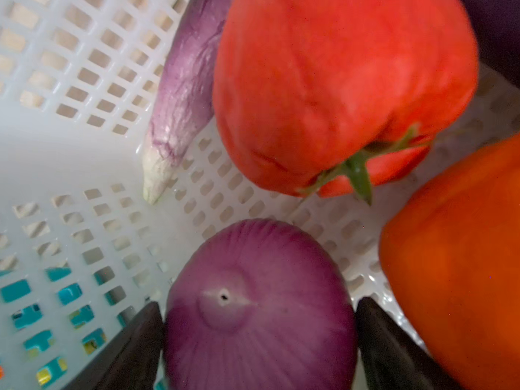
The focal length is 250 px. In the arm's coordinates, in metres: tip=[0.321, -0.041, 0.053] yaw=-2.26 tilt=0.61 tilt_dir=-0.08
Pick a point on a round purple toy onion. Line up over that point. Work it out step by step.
Round purple toy onion: pixel (260, 339)
Spot straight below the gripper: (256, 313)
Gap right in the image ≈ 0.009 m
Gap up in the image ≈ 0.005 m (measured in the arm's xy plane; from this camera angle, the point appears below the landing spot)
Image right, in the arm's axes = (cos(yaw), sin(yaw)) = (cos(-2.26), sin(-2.26)) = (-0.636, -0.772)
Image up, in the arm's axes = (-sin(yaw), cos(yaw)) = (0.772, -0.636)
Move = gap right * image right + gap up * image up = 0.009 * (-0.636, -0.772) + 0.005 * (0.772, -0.636) = (-0.002, -0.010) m
New position = tip + move = (0.321, -0.041) + (-0.002, -0.010) = (0.319, -0.051) m
Length of the move = sqrt((-0.002)^2 + (-0.010)^2) = 0.010 m
Lined up before moving (within 0.02 m)? 0.010 < 0.02, so yes
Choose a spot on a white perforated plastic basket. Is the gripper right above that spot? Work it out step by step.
White perforated plastic basket: pixel (28, 55)
Spot straight below the gripper: (256, 313)
Gap right in the image ≈ -0.090 m
Gap up in the image ≈ 0.095 m
Image right, in the arm's axes = (cos(yaw), sin(yaw)) = (cos(-2.26), sin(-2.26)) = (-0.636, -0.772)
Image up, in the arm's axes = (-sin(yaw), cos(yaw)) = (0.772, -0.636)
Move = gap right * image right + gap up * image up = -0.090 * (-0.636, -0.772) + 0.095 * (0.772, -0.636) = (0.131, 0.009) m
New position = tip + move = (0.321, -0.041) + (0.131, 0.009) = (0.452, -0.032) m
Length of the move = sqrt(0.131^2 + 0.009^2) = 0.131 m
Lined up (within 0.02 m)? 0.131 >= 0.02, so no
